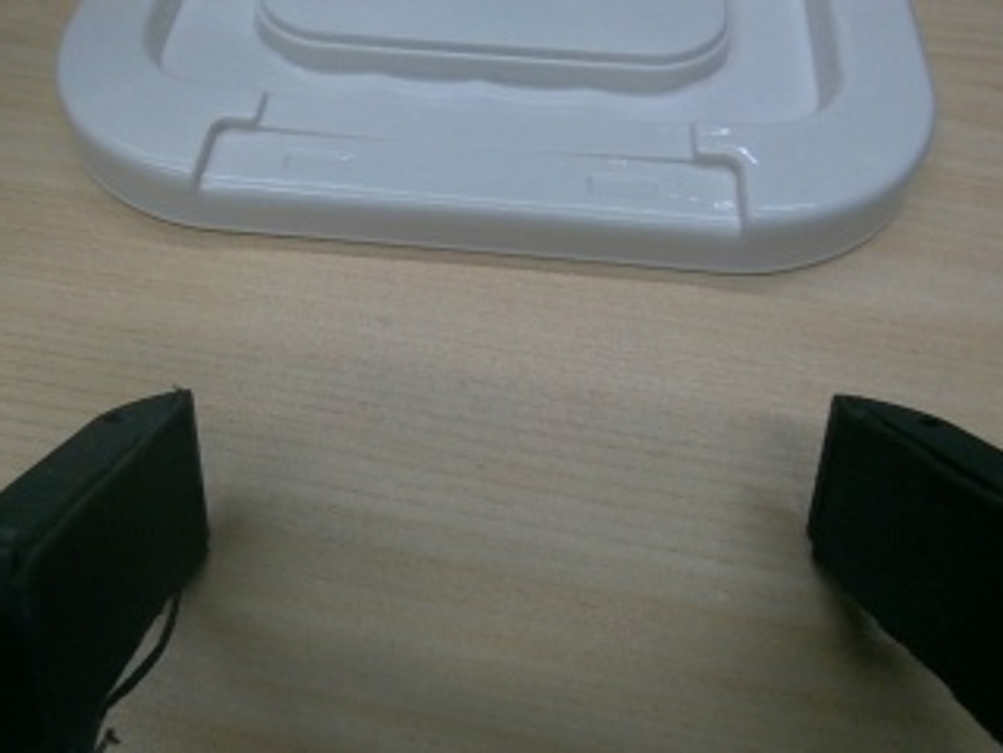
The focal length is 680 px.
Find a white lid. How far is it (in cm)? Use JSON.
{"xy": [691, 133], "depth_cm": 12.4}
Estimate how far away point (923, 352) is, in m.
0.116
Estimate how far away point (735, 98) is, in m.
0.135
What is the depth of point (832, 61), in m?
0.132
